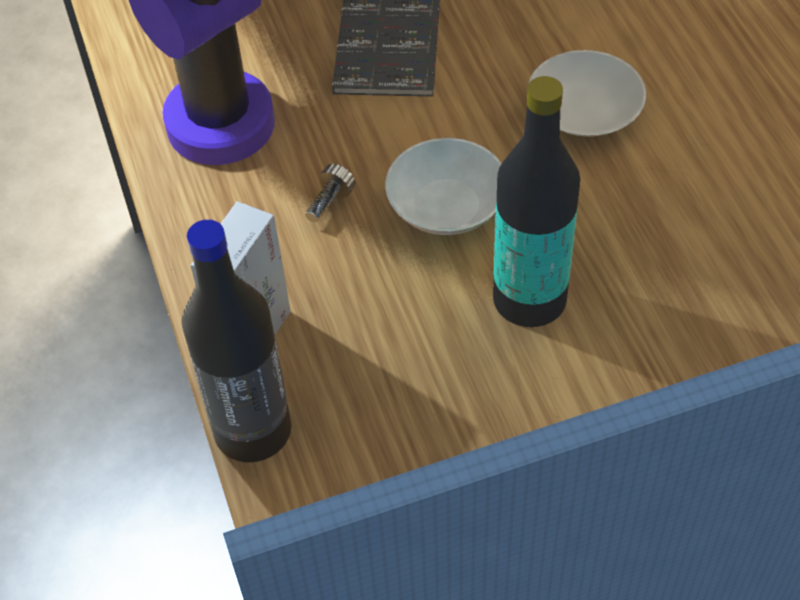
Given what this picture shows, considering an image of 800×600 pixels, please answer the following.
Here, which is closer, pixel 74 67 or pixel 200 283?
pixel 200 283

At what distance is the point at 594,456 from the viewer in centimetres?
82.3

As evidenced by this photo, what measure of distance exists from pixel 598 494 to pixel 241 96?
2.530 feet

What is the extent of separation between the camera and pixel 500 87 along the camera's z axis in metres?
1.57

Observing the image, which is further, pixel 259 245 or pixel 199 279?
pixel 259 245

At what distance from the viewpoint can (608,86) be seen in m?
1.56

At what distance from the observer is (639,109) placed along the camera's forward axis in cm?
150.5

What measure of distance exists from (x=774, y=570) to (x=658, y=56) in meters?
0.70

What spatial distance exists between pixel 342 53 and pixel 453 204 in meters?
0.26

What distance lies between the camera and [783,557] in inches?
42.72

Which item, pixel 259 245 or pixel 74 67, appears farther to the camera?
pixel 74 67

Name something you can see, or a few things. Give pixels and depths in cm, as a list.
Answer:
- bowl (444, 185): 148.0 cm

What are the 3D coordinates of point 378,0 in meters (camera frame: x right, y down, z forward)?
(-0.026, -0.363, 1.647)

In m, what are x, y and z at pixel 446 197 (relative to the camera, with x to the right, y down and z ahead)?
(0.050, -0.111, 1.470)

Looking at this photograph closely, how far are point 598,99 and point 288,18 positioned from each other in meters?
0.39

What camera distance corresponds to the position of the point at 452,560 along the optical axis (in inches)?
34.28

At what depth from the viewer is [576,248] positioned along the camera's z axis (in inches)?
56.24

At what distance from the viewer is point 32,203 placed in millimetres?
2328
